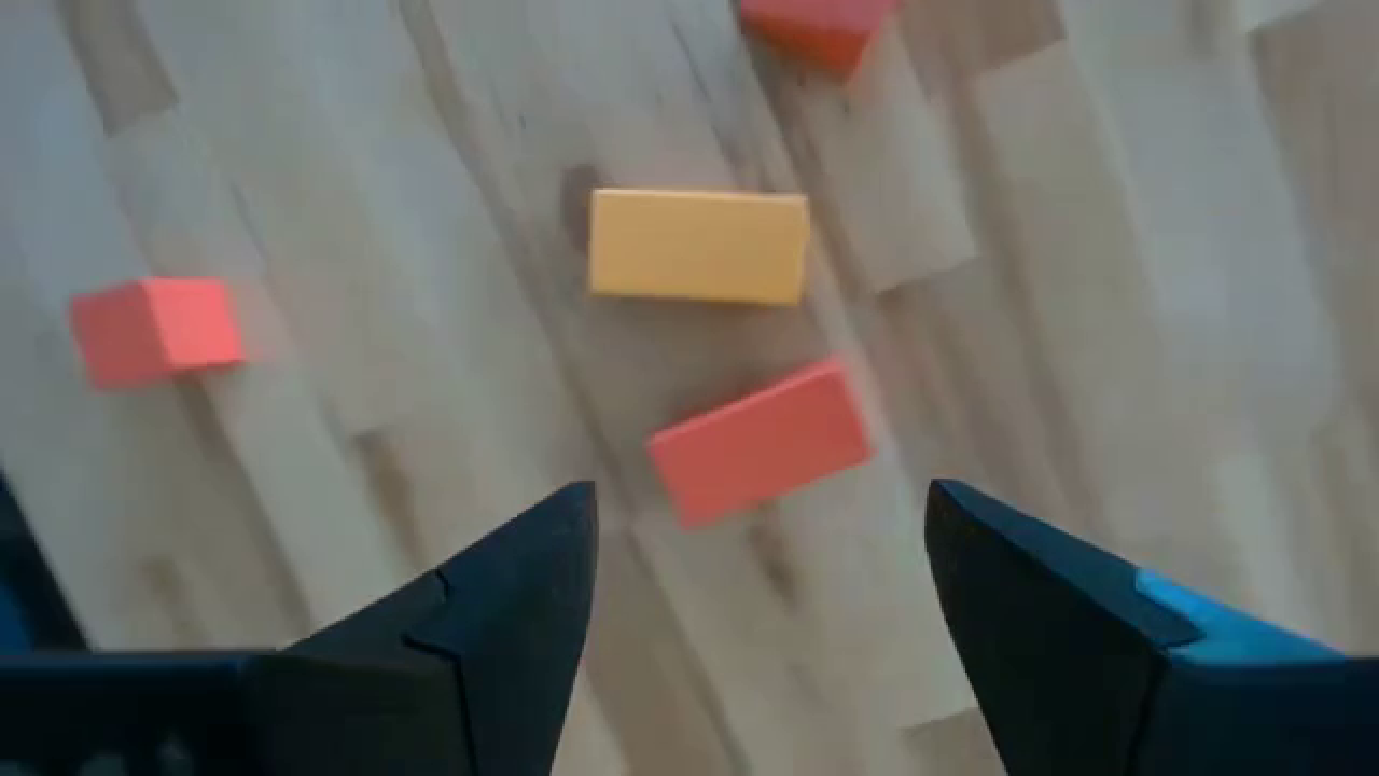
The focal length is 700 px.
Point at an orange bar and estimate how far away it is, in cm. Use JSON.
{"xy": [701, 242], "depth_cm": 19.3}
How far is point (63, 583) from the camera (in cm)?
26.5
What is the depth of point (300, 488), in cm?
24.9
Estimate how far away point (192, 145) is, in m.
0.235
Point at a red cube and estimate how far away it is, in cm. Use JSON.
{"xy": [151, 330], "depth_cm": 21.3}
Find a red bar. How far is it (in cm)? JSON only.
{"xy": [759, 440], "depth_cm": 19.9}
